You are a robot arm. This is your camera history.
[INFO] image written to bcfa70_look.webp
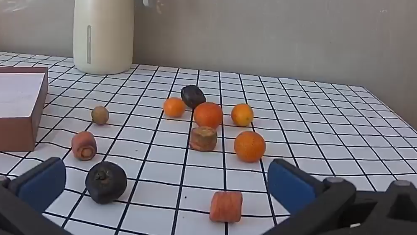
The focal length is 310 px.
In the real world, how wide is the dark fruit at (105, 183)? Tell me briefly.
Probably around 41 mm.
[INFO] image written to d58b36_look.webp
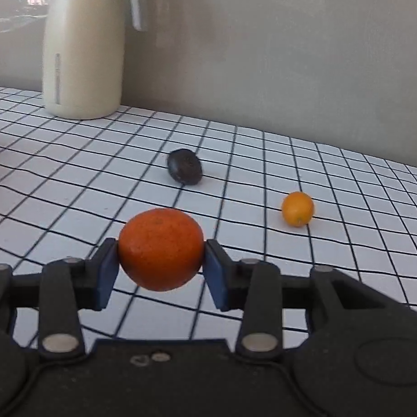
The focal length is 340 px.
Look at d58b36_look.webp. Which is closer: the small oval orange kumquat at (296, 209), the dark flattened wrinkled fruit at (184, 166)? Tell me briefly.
The small oval orange kumquat is closest.
